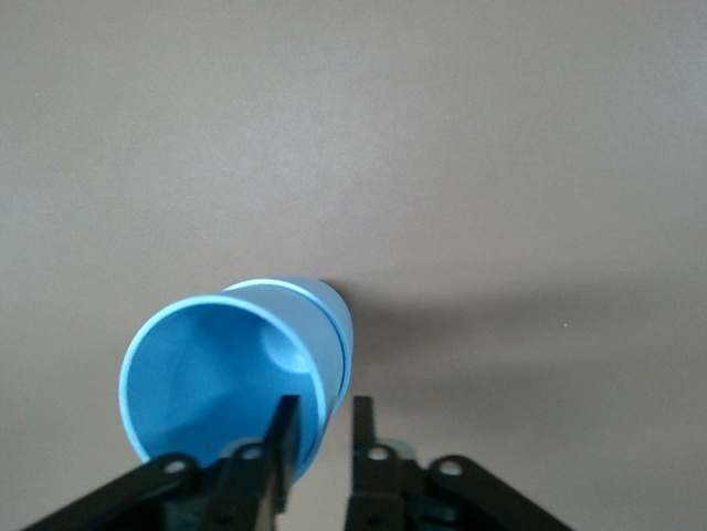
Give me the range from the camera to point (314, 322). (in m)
about 0.178 m
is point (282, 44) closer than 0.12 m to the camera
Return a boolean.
false
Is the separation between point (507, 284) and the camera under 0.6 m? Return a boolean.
true
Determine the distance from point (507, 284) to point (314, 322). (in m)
about 0.168 m
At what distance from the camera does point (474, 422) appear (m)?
about 0.305 m
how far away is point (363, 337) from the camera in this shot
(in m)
about 0.306 m
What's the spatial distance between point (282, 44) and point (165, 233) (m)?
about 0.157 m
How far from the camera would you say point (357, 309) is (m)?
about 0.304 m
